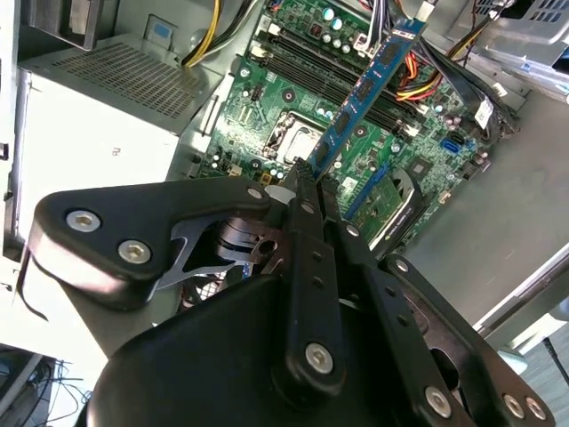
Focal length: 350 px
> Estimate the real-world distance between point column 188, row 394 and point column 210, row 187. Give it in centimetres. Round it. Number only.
6
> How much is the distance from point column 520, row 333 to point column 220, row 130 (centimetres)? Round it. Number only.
29
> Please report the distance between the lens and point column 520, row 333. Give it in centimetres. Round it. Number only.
24
